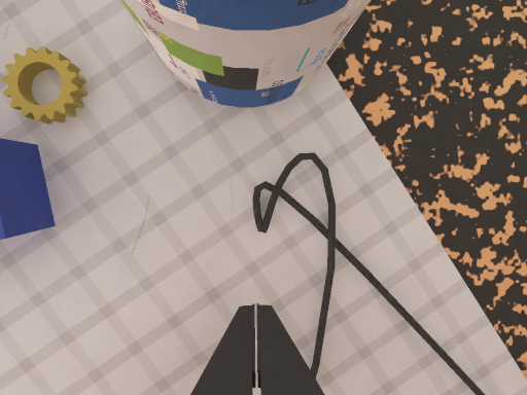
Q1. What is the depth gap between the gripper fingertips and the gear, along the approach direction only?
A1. approximately 6.3 centimeters

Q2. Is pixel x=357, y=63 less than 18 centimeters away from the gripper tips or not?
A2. yes

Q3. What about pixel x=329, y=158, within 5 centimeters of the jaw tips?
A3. no

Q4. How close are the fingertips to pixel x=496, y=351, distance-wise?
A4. approximately 11.5 centimeters

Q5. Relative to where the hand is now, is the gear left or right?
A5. left

